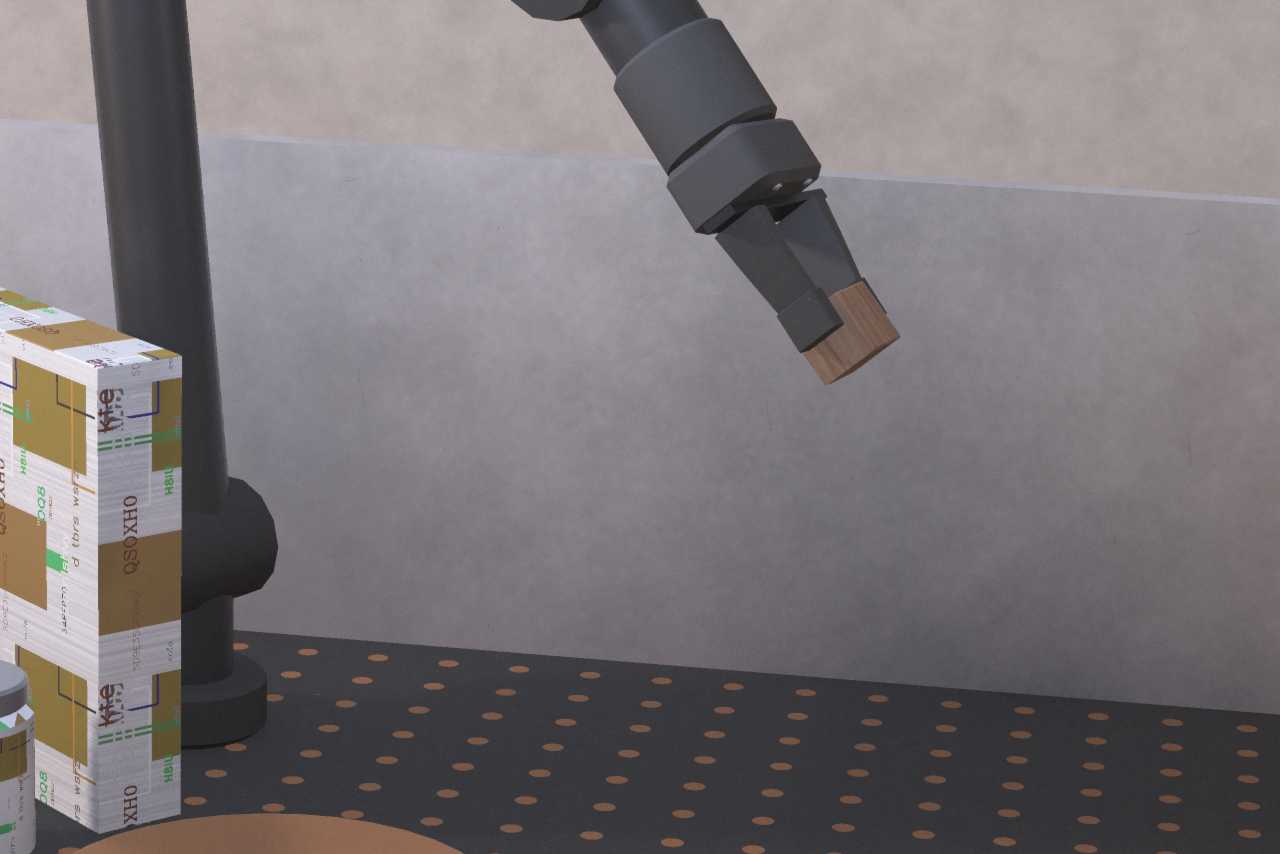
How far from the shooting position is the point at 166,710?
2.10 m

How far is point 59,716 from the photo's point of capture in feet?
6.89

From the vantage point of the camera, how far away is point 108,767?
6.816 feet

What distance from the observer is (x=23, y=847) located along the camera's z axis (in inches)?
79.91

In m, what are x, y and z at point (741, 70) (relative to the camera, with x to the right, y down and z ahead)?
(0.052, -0.183, 1.910)

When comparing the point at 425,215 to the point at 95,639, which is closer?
the point at 95,639

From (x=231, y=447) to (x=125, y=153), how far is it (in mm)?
303

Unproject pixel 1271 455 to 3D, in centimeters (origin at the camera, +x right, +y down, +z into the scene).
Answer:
(39.3, 1.8, 231.3)

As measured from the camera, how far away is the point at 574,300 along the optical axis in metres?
2.35

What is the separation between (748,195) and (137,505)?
404 mm

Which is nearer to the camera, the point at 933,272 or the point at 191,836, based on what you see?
the point at 191,836

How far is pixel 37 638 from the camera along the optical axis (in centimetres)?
210.6

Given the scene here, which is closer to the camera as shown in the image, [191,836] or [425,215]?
[191,836]

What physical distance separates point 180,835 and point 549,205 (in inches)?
20.39

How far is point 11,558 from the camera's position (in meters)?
2.12

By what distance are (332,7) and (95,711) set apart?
2169mm

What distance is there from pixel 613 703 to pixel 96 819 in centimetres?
38.3

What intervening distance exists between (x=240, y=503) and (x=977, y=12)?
207.6 centimetres

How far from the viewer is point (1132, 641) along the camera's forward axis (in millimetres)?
2356

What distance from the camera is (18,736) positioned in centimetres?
200.9

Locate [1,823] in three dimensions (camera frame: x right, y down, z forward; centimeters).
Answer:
(-34.6, 21.5, 201.2)
